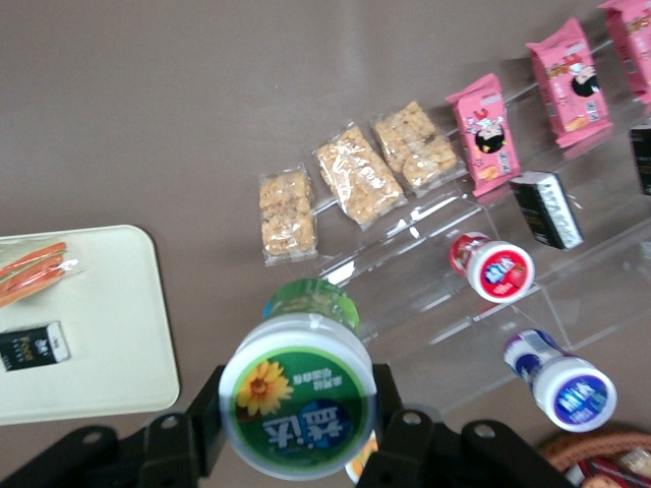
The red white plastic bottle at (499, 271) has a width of 0.050 m.
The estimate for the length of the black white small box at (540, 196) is 0.082 m.
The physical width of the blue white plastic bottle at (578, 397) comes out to 0.049 m.
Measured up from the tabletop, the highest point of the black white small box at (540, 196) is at 0.141 m.
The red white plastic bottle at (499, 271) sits 0.352 m from the camera.
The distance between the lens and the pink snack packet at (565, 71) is 0.419 m.
